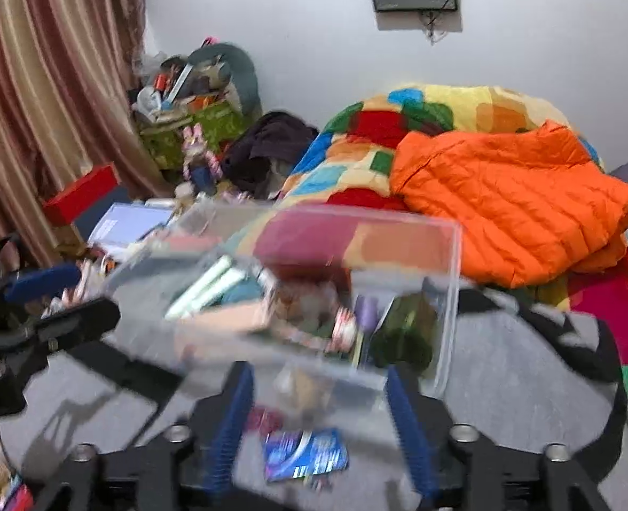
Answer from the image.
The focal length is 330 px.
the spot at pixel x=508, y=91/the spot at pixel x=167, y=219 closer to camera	the spot at pixel x=508, y=91
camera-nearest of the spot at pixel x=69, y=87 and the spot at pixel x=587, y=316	the spot at pixel x=587, y=316
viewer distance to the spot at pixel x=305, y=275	234 mm
